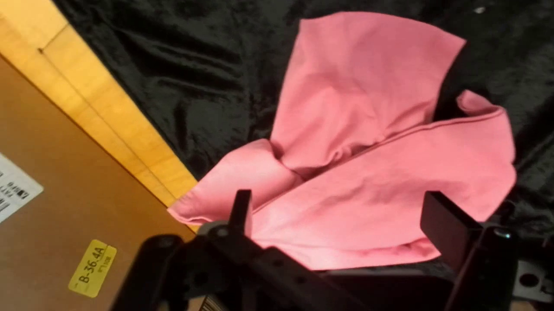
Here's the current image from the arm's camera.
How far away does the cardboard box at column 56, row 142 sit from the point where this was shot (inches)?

Approx. 12.2 in.

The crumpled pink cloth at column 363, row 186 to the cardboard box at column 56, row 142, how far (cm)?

Approx. 29.2 cm.

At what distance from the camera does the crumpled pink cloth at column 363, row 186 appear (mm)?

Approx. 256 mm.

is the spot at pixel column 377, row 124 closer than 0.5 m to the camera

Yes.

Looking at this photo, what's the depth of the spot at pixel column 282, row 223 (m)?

Approx. 0.260 m.

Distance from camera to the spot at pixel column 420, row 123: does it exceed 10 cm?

Yes.

